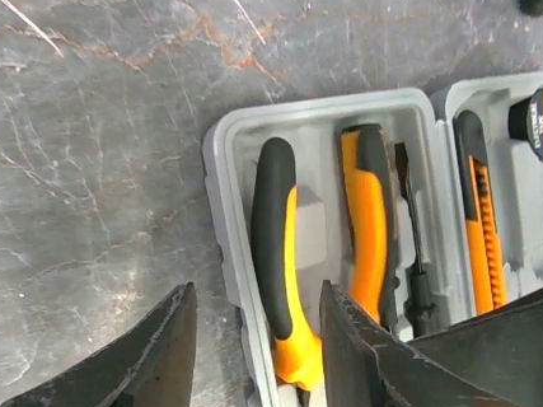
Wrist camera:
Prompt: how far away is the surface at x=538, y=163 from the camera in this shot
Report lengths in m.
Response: 0.324 m

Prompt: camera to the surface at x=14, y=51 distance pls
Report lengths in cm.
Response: 20.0 cm

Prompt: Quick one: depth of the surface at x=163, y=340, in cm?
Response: 10.0 cm

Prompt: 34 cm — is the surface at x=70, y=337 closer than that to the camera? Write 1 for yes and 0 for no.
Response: 1

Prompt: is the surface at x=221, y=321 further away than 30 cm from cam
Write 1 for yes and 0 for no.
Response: 0

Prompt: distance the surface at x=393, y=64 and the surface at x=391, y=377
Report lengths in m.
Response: 0.234 m

